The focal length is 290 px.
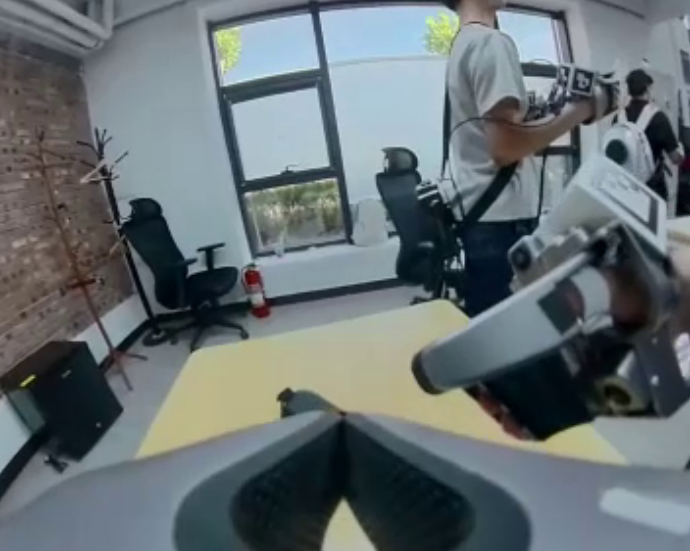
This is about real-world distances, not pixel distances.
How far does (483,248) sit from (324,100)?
1940 mm

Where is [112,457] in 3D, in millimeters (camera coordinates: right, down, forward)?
(-1111, 903, 1074)

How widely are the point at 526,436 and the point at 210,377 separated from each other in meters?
0.54

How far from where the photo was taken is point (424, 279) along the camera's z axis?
157.5 centimetres

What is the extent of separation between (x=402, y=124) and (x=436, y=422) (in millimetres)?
2404

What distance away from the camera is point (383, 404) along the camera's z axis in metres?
0.42

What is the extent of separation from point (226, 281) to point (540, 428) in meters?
2.06

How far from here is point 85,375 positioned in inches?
45.89

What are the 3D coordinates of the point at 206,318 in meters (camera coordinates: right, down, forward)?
(-1.062, 0.340, 2.134)

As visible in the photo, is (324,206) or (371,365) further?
(324,206)

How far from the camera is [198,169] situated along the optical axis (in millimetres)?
2051

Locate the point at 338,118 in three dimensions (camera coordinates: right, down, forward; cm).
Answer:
(-4.8, -127.3, 221.0)

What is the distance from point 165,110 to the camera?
6.096 ft

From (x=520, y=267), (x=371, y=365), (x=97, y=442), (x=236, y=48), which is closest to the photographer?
(x=520, y=267)

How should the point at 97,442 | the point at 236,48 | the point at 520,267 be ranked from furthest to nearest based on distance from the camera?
the point at 236,48
the point at 97,442
the point at 520,267

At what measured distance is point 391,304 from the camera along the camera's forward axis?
2.22 m

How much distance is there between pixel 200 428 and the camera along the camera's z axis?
0.40m

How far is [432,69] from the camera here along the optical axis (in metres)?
2.12

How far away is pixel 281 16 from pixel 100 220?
87.53 inches

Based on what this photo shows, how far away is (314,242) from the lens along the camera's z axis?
2588mm

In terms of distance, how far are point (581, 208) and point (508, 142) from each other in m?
0.55

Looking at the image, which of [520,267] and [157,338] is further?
[157,338]
